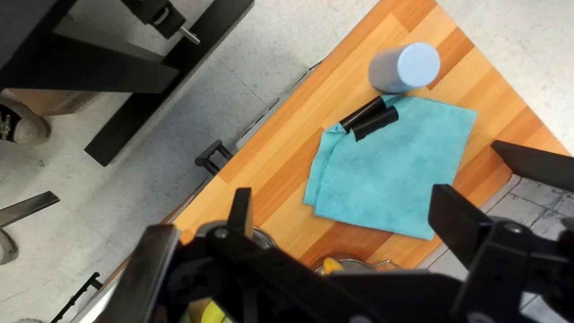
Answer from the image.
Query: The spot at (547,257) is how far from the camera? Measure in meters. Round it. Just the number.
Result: 0.11
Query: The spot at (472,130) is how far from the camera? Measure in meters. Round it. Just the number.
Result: 0.38
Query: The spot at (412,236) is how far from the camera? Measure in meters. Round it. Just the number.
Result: 0.38
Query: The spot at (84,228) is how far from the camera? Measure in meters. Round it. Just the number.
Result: 0.97
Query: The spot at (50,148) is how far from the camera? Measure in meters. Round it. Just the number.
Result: 0.92
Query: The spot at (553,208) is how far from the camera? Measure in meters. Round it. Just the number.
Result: 0.31
